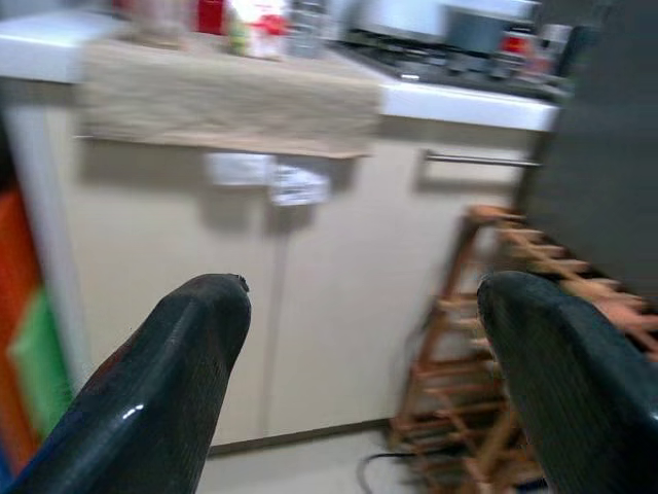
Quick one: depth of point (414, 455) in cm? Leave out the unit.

91.8

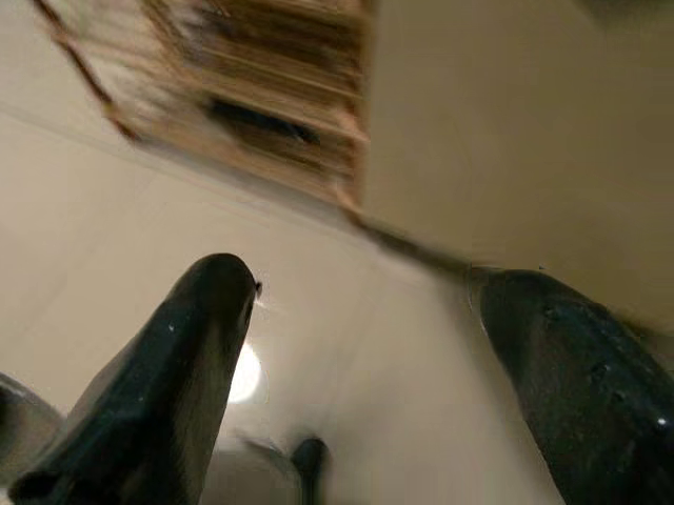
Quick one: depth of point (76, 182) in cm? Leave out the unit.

93.1

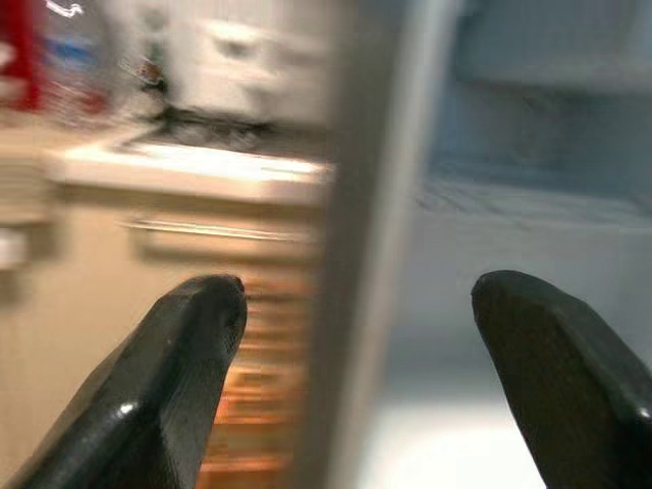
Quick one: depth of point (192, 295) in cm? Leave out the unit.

7.8

